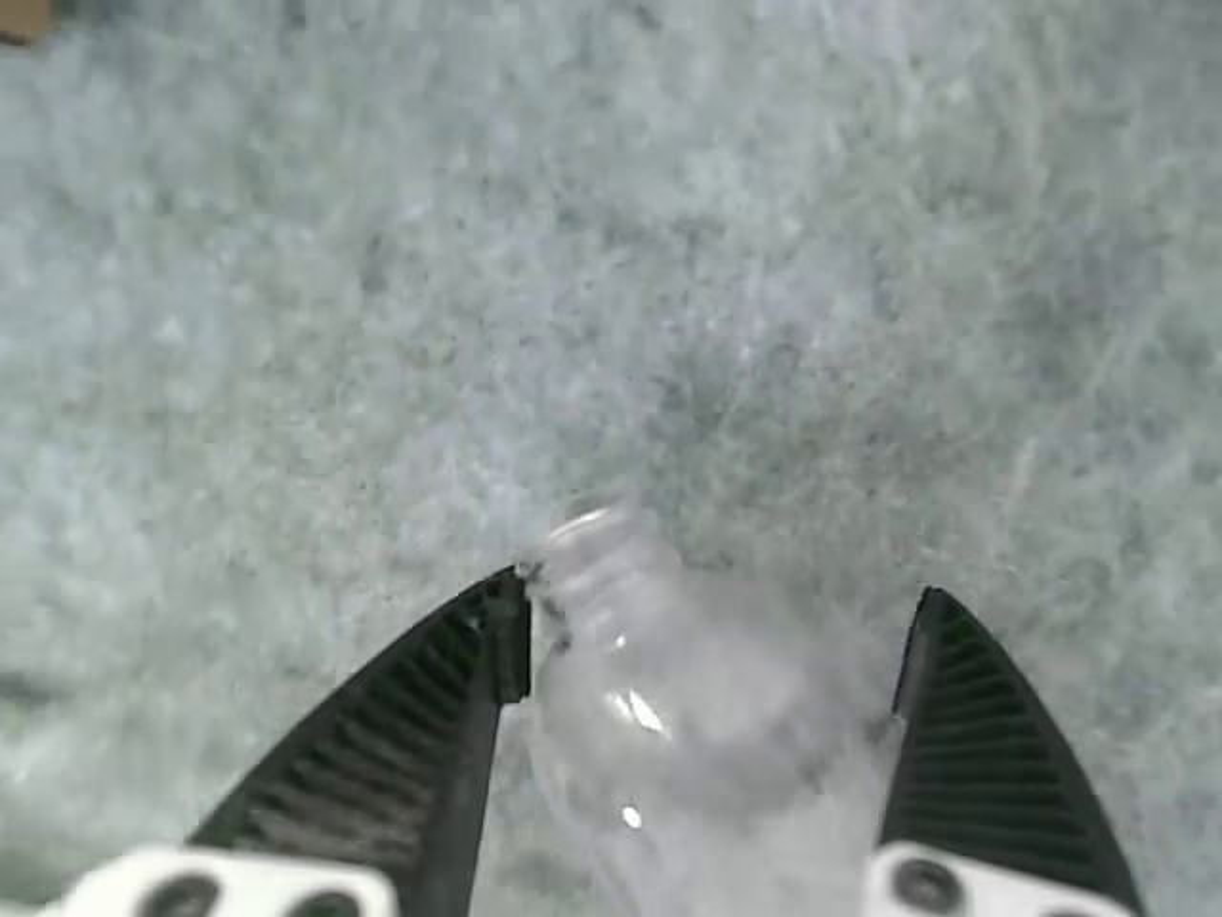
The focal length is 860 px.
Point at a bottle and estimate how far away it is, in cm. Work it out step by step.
Pixel: (642, 654)
Edge pixels: (533, 716), (832, 700)
Size in the image = sqrt((832 - 533)^2 + (716 - 700)^2) = 299 px
Actual size: about 4.8 cm
Distance from the camera = focal length * actual size / size in the image = 860 * 4.8 / 299 = 13.8 cm
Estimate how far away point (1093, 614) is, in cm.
14.3
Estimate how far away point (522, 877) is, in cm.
15.0
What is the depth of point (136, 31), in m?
0.112
